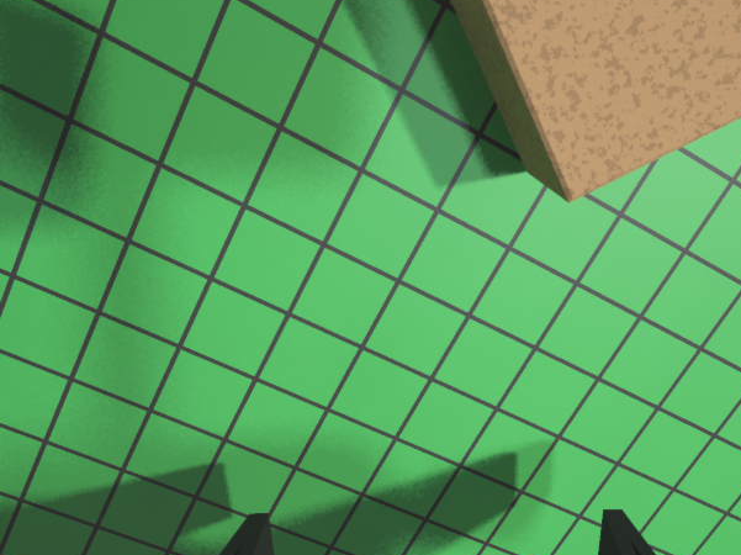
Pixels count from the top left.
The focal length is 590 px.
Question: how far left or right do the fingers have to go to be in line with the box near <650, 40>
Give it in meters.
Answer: 0.035 meters to the right

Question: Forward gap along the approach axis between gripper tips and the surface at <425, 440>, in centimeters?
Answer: 2.8 centimeters

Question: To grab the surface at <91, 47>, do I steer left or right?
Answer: left

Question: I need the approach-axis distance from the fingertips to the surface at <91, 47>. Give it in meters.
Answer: 0.027 meters

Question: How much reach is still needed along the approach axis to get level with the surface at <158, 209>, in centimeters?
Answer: 2.7 centimeters

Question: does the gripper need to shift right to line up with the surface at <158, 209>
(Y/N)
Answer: N

